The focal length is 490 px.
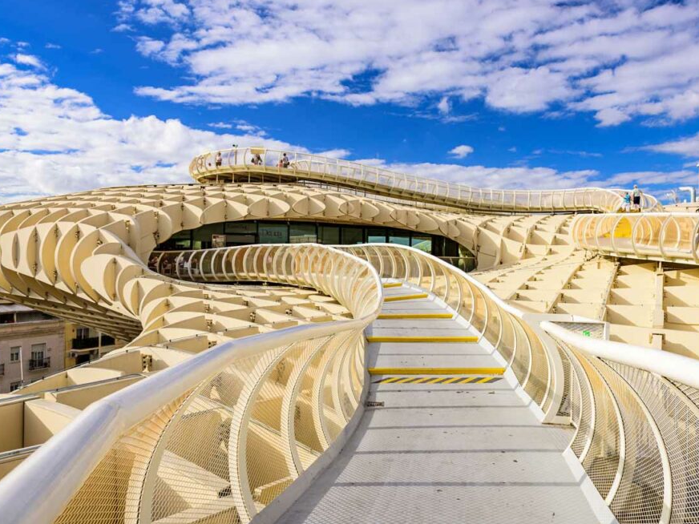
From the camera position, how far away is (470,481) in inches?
149

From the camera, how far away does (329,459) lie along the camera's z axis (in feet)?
13.7

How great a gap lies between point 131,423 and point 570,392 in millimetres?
4513

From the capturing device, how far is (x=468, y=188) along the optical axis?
3660 centimetres

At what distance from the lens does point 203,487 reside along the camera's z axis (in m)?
2.47

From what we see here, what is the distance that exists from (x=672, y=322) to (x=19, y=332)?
157 feet

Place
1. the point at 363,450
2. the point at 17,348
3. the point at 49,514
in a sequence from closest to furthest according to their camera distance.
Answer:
the point at 49,514 < the point at 363,450 < the point at 17,348

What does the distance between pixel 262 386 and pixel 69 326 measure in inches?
2023

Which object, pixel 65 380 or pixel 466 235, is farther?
pixel 466 235

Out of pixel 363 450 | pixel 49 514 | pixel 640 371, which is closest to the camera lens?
pixel 49 514

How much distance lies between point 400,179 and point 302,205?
9433mm

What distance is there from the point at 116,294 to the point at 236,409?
730 inches

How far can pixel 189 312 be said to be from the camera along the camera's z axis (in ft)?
48.5

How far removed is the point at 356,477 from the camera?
3877 mm

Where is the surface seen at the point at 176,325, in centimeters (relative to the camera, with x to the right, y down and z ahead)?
(-479, 177, 1365)

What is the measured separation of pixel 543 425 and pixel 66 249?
23.0m

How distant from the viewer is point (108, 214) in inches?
987

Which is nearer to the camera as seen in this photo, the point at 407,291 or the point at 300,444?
the point at 300,444

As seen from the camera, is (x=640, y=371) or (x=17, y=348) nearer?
(x=640, y=371)

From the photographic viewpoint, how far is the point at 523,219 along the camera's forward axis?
1209 inches

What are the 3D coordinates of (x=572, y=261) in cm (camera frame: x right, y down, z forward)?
(833, -2, 1791)

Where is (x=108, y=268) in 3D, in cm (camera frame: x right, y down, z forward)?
(-958, 27, 1962)

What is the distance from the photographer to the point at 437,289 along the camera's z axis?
45.9ft
